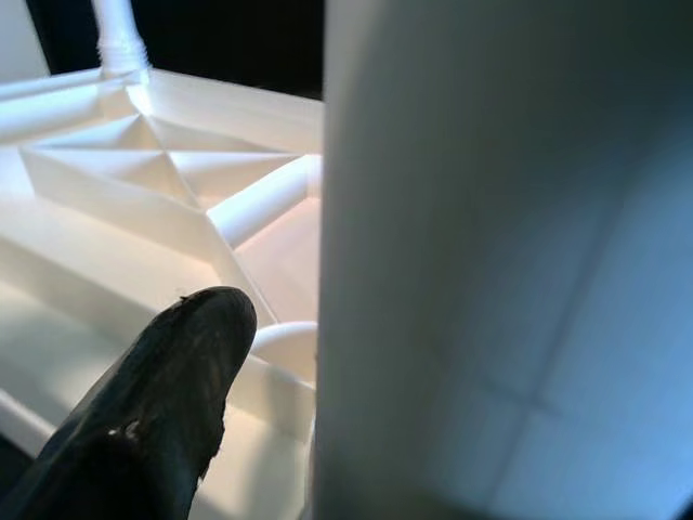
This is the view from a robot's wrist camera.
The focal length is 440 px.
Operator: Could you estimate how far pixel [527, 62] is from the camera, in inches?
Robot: I'd say 2.8 in.
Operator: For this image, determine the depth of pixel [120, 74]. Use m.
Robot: 0.438 m from the camera.
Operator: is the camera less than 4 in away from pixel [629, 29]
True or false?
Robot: True.
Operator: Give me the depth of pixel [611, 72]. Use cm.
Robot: About 6.4 cm.
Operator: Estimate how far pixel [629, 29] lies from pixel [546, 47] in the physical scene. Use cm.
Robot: Roughly 1.1 cm in a straight line.
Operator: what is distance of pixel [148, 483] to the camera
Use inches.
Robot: Roughly 2.3 in.
